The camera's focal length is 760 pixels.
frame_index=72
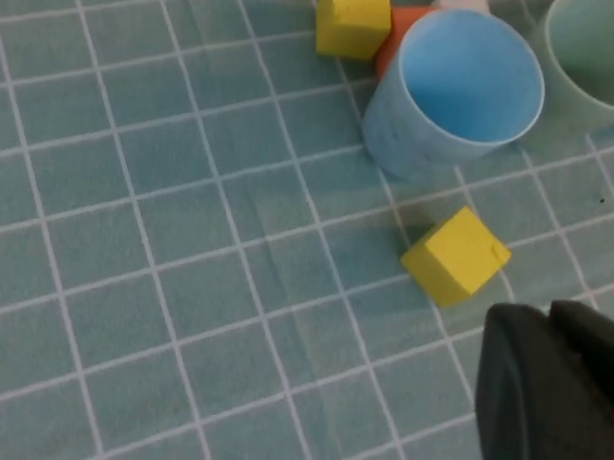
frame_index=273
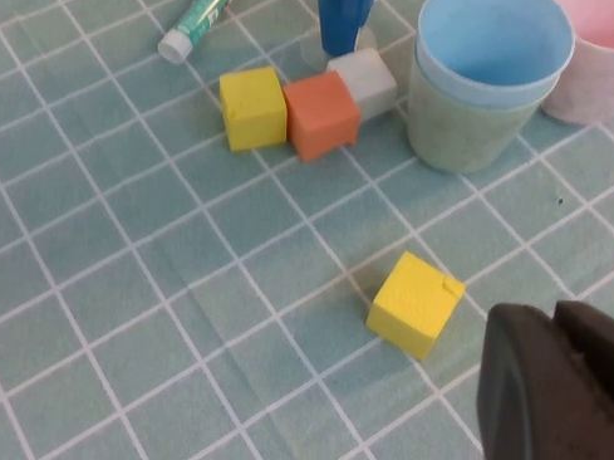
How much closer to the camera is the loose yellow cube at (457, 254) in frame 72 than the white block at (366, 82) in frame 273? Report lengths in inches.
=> 2.7 inches
